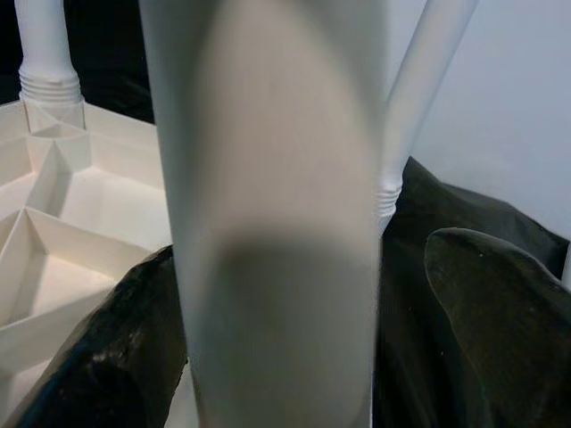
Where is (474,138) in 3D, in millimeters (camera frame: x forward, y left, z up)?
(422, -220, 85)

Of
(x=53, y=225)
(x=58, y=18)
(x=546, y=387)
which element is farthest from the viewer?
(x=58, y=18)

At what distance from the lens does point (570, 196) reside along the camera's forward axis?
1.324ft

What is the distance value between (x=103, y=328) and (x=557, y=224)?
1.621ft

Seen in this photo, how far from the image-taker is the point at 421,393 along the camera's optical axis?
0.713ft

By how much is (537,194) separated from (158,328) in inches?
18.50

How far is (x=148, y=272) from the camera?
0.074m

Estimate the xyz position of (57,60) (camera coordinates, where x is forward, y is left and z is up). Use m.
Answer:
(0.315, 0.205, 0.134)

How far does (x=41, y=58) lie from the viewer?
11.88 inches

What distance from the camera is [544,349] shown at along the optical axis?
6.0cm

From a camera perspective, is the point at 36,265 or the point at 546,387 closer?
the point at 546,387

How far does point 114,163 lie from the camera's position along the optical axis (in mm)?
323

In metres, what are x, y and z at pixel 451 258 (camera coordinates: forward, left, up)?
(0.089, -0.041, -0.012)

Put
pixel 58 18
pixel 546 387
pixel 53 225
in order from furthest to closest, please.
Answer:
1. pixel 58 18
2. pixel 53 225
3. pixel 546 387

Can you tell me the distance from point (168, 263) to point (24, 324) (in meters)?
0.152

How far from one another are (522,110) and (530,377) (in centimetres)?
42.6

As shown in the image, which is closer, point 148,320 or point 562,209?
point 148,320

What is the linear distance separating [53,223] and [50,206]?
0.217 ft

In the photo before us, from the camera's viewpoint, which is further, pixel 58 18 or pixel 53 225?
pixel 58 18

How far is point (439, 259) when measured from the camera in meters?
0.094

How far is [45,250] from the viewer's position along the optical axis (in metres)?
0.233

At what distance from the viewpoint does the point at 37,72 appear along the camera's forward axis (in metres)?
0.301

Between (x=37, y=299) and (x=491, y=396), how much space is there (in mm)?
228
